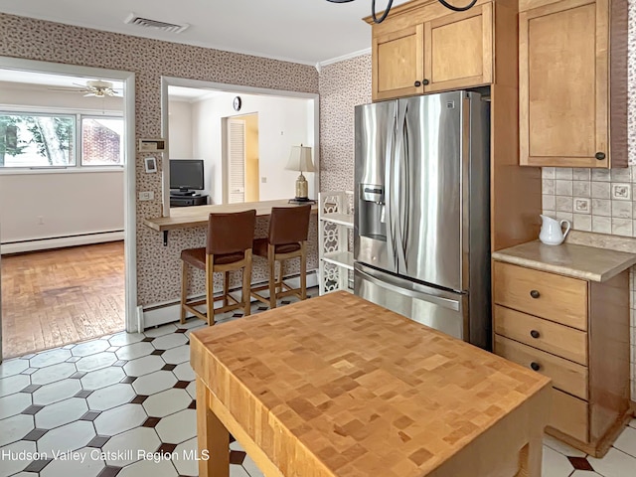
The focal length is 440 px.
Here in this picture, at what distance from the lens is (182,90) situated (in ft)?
23.7

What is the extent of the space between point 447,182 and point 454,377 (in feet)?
4.89

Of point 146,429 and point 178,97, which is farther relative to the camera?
point 178,97

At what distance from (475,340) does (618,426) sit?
820mm

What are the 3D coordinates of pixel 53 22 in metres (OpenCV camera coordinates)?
(-1.93, -1.57, 3.21)

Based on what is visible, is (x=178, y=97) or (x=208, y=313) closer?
(x=208, y=313)

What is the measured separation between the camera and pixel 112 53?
3.48 meters

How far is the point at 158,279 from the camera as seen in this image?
391 cm

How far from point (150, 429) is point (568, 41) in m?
3.00

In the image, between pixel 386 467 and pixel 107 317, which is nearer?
pixel 386 467

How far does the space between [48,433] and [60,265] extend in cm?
432

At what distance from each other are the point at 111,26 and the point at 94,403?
107 inches

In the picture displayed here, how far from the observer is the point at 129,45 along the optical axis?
3557mm

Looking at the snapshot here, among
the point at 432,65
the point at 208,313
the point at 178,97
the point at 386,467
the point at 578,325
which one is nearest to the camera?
the point at 386,467

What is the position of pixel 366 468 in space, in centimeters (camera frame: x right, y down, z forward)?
(9, 43, 82)

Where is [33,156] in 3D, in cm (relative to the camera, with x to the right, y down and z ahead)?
(-440, -127, 683)

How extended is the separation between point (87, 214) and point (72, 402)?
17.8ft

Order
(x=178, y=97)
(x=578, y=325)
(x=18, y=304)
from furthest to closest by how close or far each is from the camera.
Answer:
(x=178, y=97), (x=18, y=304), (x=578, y=325)

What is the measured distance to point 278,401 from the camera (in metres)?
1.04

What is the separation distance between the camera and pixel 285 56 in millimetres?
4348

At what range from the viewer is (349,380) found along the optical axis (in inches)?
45.2

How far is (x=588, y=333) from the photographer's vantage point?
81.0 inches

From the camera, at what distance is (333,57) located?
4.41 m
